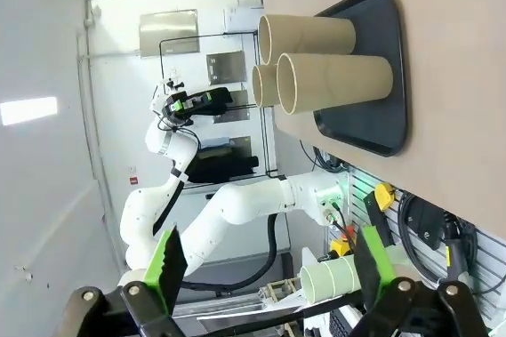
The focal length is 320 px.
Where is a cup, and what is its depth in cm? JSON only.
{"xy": [283, 34], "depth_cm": 48.2}
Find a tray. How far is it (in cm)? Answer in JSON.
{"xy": [370, 125], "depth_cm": 53.2}
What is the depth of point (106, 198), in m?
4.042
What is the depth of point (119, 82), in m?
4.019
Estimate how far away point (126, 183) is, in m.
4.142
